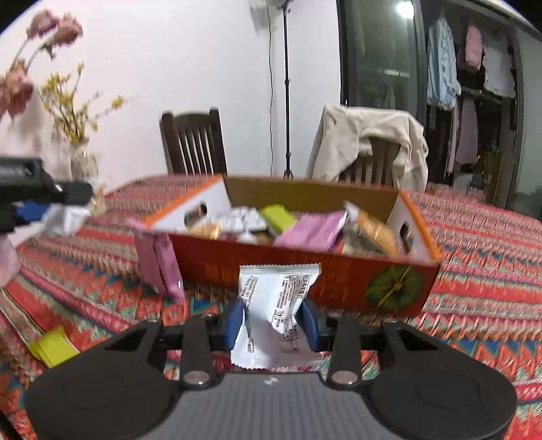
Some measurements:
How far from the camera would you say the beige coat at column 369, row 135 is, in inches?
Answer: 40.5 inches
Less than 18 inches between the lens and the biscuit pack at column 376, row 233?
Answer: Yes
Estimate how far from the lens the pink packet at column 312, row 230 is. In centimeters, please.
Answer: 28.4 centimeters
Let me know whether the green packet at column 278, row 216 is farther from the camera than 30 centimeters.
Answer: Yes
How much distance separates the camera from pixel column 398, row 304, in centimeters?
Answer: 22.6 centimeters
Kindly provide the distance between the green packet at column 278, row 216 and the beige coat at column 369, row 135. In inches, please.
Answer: 35.6 inches
